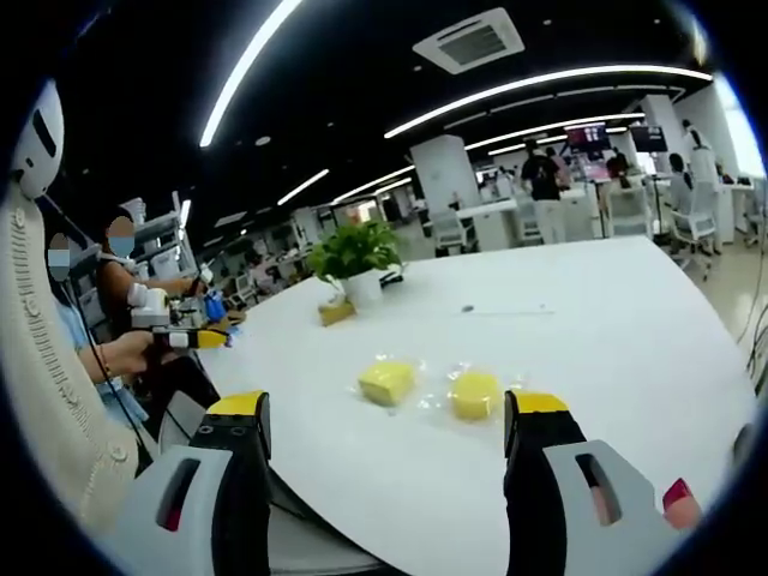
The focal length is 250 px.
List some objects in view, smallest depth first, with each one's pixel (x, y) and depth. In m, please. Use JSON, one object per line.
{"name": "yellow wrapped sponge", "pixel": [474, 395], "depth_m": 0.326}
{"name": "yellow wrapped sponge", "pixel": [385, 383], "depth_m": 0.421}
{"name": "green potted plant", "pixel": [352, 256], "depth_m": 0.891}
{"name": "yellow box", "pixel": [330, 313], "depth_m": 0.899}
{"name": "white office chair", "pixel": [525, 215], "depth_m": 2.759}
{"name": "white office chair", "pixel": [448, 229], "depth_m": 3.516}
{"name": "white office chair", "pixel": [245, 291], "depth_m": 5.115}

